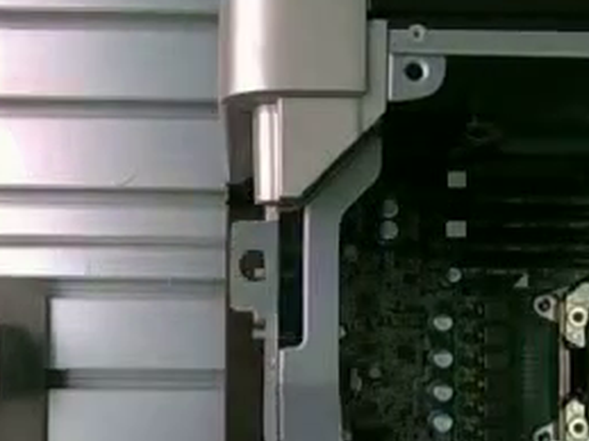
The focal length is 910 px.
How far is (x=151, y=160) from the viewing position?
1.314 ft

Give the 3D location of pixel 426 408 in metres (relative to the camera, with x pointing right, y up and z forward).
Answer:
(0.055, -0.079, 0.373)

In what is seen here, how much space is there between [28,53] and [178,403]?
0.550 feet

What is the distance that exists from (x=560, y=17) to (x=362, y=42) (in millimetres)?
52

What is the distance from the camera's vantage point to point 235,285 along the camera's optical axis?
241 mm

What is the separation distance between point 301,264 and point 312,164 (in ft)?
0.091

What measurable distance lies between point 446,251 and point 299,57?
0.168 m

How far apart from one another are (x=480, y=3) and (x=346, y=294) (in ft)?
0.544

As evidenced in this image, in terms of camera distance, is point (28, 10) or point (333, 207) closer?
point (333, 207)

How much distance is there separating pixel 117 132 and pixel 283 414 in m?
0.209

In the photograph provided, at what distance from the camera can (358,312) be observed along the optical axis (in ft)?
1.242

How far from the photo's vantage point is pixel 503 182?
1.274 feet

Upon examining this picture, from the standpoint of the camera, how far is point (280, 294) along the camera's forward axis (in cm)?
24.2

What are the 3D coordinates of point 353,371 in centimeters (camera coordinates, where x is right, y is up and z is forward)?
(2.5, -6.3, 37.4)

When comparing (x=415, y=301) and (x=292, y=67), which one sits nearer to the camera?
(x=292, y=67)

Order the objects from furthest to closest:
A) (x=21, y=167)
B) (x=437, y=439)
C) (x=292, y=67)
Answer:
(x=21, y=167) > (x=437, y=439) > (x=292, y=67)

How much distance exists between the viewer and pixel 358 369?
0.374 metres

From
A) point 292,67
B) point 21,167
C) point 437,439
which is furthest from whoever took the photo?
point 21,167

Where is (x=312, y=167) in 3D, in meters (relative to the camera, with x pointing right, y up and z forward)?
(0.004, 0.013, 0.235)

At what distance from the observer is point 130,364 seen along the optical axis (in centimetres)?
38.6

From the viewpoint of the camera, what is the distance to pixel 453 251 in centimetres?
38.2

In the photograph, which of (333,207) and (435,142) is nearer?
(333,207)

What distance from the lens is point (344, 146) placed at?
0.236 m
